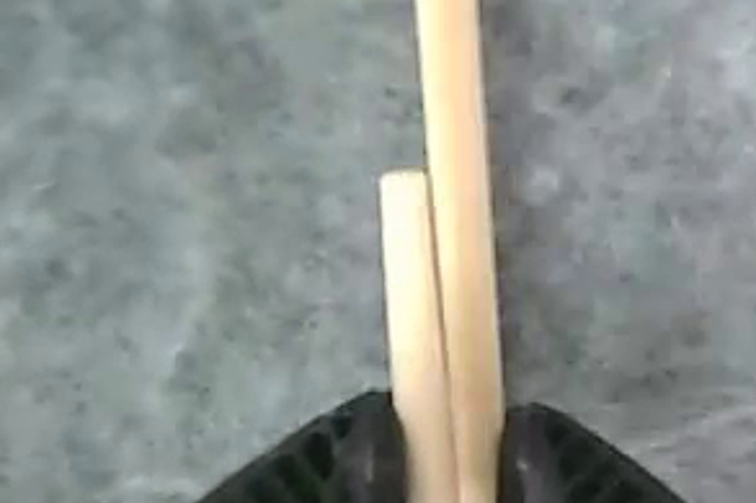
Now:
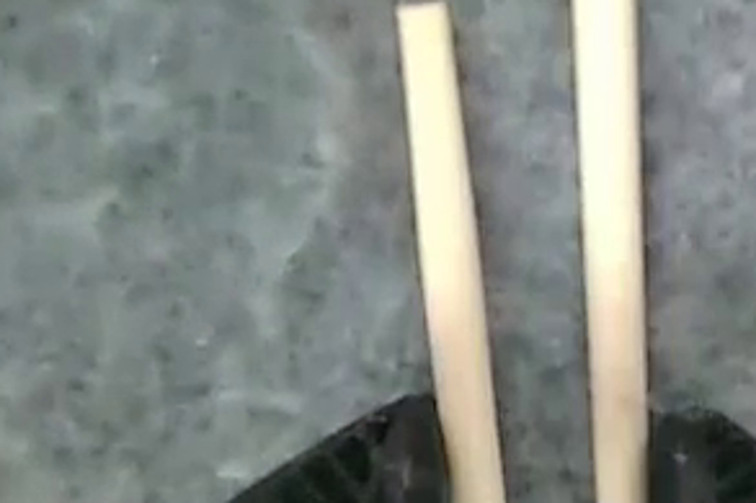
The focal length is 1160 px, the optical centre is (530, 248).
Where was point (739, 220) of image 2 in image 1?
[583, 300]
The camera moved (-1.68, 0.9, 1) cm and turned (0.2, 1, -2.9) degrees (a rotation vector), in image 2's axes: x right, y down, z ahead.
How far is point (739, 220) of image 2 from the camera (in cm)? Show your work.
Same point in image 1: (583, 300)
Lens distortion: small
With the camera's turn undone = (583, 300) rotated by (-0.2, -1, 2.9) degrees = (560, 306)
Shift in x = 560 − 739 = -179 px
Pixels from centre = 560 − 530 = 30 px
Depth = (focal length × move right − pixels from centre × move ahead) / shift = (1160 × (-1.68) − 30 × 1) / (-179) = (-1948.8 − 30) / (-179) = -1978.8 / (-179) = 11.1 cm
